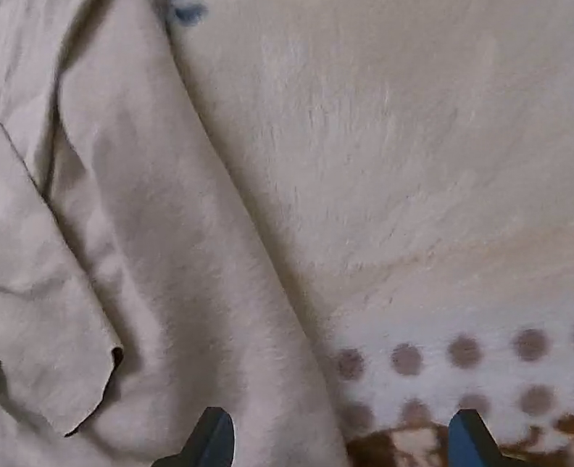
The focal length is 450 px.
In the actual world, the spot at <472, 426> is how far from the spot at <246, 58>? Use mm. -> 148 mm
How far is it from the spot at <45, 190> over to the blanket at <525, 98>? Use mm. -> 218 mm
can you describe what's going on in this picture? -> a plain greyish-beige cloth, maybe a piece of clothing, lies loosely on the left over a lighter patterned fabric. the fabric underneath has rows of brownish dots and a darker brown pattern near the bottom right. two dark gripper tips poke in at the bottom edge.
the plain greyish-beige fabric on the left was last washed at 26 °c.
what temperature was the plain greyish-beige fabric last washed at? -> it was last washed at 26 °c.
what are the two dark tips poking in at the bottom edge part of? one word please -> gripper
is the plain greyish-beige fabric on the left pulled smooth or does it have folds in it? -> it has some soft folds and creases in it.
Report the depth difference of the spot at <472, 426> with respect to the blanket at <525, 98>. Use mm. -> -31 mm
